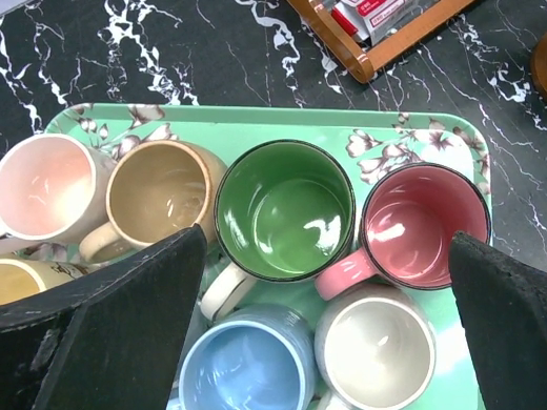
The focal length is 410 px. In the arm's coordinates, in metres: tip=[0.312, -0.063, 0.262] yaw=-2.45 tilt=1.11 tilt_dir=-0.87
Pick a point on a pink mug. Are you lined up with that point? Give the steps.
Pink mug: at (414, 210)
Spot straight below the gripper: (330, 262)
Offset right in the picture: about 0.075 m
Offset up in the picture: about 0.053 m
Picture right, in the arm's axes = (cos(yaw), sin(yaw)) = (cos(-2.45), sin(-2.45)) = (-0.770, -0.638)
Picture up, in the arm's axes = (-sin(yaw), cos(yaw)) = (0.638, -0.770)
Move = offset right * picture right + offset up * picture up = 0.075 * (-0.770, -0.638) + 0.053 * (0.638, -0.770) = (-0.024, -0.089) m
Target = tip + move = (0.312, -0.063) + (-0.024, -0.089) = (0.288, -0.152) m
Length of the move = sqrt((-0.024)^2 + (-0.089)^2) = 0.092 m
Lined up (within 0.02 m)? 0.092 >= 0.02, so no
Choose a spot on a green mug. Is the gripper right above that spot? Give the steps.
Green mug: at (286, 198)
Spot straight below the gripper: (330, 262)
Offset right in the picture: about -0.044 m
Offset up in the picture: about 0.066 m
Picture right, in the arm's axes = (cos(yaw), sin(yaw)) = (cos(-2.45), sin(-2.45)) = (-0.770, -0.638)
Picture up, in the arm's axes = (-sin(yaw), cos(yaw)) = (0.638, -0.770)
Move = offset right * picture right + offset up * picture up = -0.044 * (-0.770, -0.638) + 0.066 * (0.638, -0.770) = (0.076, -0.023) m
Target = tip + move = (0.312, -0.063) + (0.076, -0.023) = (0.388, -0.086) m
Length of the move = sqrt(0.076^2 + (-0.023)^2) = 0.079 m
Lined up (within 0.02 m)? 0.079 >= 0.02, so no
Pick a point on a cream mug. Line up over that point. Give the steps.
Cream mug: at (55, 179)
Spot straight below the gripper: (330, 262)
Offset right in the picture: about -0.252 m
Offset up in the picture: about 0.077 m
Picture right, in the arm's axes = (cos(yaw), sin(yaw)) = (cos(-2.45), sin(-2.45)) = (-0.770, -0.638)
Picture up, in the arm's axes = (-sin(yaw), cos(yaw)) = (0.638, -0.770)
Move = offset right * picture right + offset up * picture up = -0.252 * (-0.770, -0.638) + 0.077 * (0.638, -0.770) = (0.243, 0.101) m
Target = tip + move = (0.312, -0.063) + (0.243, 0.101) = (0.555, 0.038) m
Length of the move = sqrt(0.243^2 + 0.101^2) = 0.263 m
Already lined up (within 0.02 m)? 0.263 >= 0.02, so no
